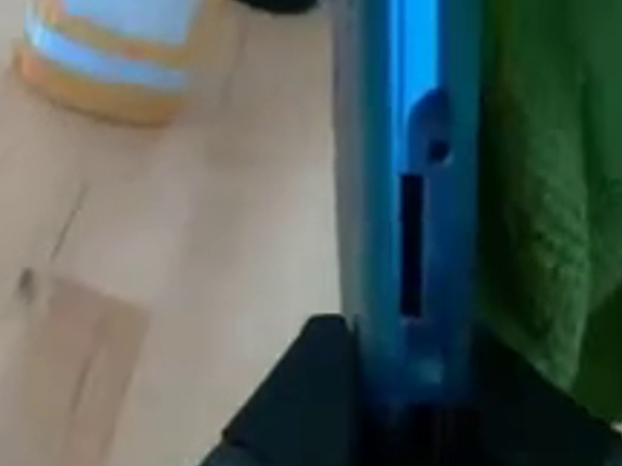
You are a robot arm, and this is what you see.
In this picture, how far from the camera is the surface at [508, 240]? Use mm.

Estimated at 105mm.

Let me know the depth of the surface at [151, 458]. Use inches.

It's about 11.6in away.

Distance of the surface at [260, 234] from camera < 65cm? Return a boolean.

true

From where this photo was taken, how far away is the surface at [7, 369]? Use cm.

I'd estimate 29.6cm.

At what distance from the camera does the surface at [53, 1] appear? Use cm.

Around 38.1cm.

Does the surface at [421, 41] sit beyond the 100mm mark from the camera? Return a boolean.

false

